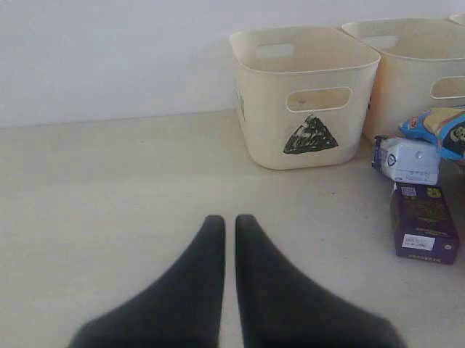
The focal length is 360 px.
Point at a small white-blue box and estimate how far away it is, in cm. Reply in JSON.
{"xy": [407, 159], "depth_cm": 38.0}
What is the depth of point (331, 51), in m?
0.587
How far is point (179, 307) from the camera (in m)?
0.062
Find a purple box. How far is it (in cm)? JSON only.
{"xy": [423, 221], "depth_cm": 34.4}
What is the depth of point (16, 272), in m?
0.359
